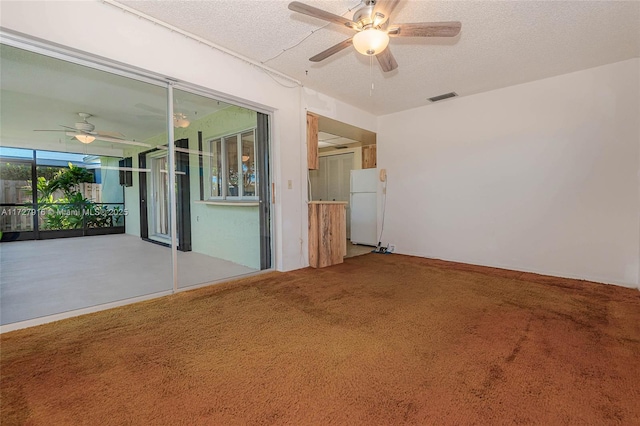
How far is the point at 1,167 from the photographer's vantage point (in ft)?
7.34

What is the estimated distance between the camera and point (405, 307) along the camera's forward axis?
2592 mm

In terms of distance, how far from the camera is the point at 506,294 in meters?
2.98

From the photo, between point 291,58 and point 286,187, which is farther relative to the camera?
point 286,187

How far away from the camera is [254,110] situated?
3752 millimetres

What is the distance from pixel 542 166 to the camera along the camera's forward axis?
3.79 metres

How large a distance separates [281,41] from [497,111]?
3.37 metres

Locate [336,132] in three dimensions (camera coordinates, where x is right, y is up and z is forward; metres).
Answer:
(0.33, 1.62, 5.46)

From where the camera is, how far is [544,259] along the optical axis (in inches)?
151

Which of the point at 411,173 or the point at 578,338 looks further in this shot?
the point at 411,173

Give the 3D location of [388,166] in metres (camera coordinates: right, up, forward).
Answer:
(1.38, 0.94, 5.46)

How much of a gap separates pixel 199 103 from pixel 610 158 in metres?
5.16

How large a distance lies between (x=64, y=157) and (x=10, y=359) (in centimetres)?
181

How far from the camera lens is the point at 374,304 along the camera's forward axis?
267cm

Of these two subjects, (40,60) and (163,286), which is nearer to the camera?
(40,60)

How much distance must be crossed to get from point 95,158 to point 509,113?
211 inches

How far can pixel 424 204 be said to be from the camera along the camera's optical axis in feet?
16.3

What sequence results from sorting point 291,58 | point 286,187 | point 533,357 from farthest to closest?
point 286,187
point 291,58
point 533,357

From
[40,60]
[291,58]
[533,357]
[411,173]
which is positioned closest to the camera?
[533,357]

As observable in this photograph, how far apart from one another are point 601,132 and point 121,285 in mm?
5898

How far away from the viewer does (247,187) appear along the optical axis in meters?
4.07

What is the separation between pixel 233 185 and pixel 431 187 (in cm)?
341

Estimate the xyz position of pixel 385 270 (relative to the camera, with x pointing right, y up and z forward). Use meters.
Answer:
(0.97, -0.85, 4.00)
